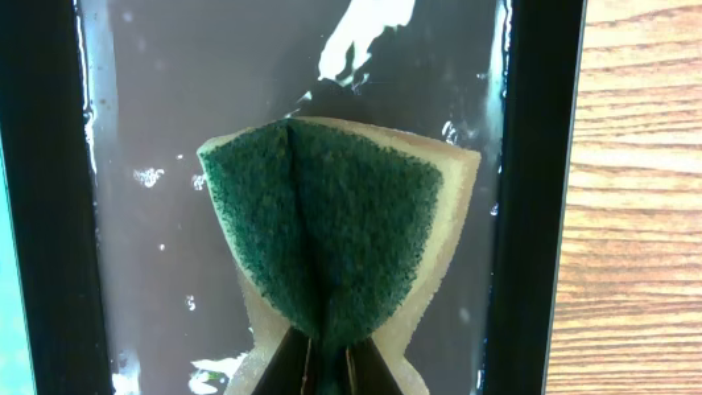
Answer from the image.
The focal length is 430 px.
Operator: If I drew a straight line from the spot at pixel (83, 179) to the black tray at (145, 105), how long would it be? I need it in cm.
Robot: approx. 4.1 centimeters
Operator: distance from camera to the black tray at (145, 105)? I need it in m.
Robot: approx. 0.170 meters
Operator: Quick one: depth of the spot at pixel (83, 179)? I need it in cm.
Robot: approx. 17.2 centimeters
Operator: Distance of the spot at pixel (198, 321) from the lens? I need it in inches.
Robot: approx. 7.6 inches
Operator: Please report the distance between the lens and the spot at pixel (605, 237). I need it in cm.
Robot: approx. 19.3 centimeters
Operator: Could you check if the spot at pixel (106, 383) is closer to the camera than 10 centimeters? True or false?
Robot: false
